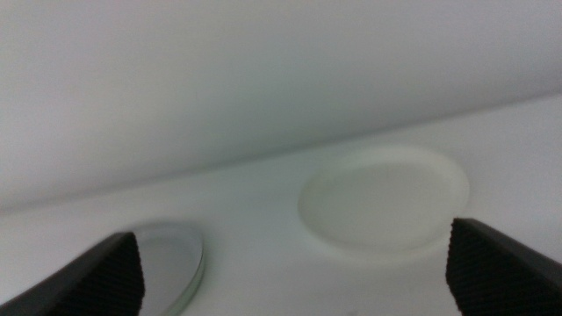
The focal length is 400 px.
The white bowl at pixel <385, 204> is on the left or the right of the end effector? Answer in a sentence.
=> To center on the white bowl at pixel <385, 204>, the arm must translate right.
Does the grey bowl at pixel <169, 257> lie closer than 70 centimeters to the tips of the claw? (Y/N)
=> Y
Determine the axial distance between the fingertips and the white bowl at pixel <385, 204>. (in cm) Answer in a sentence.
=> Ignoring sideways offset, the white bowl at pixel <385, 204> is ahead of the fingertips along the gripper's pointing direction by 31.3 centimeters.
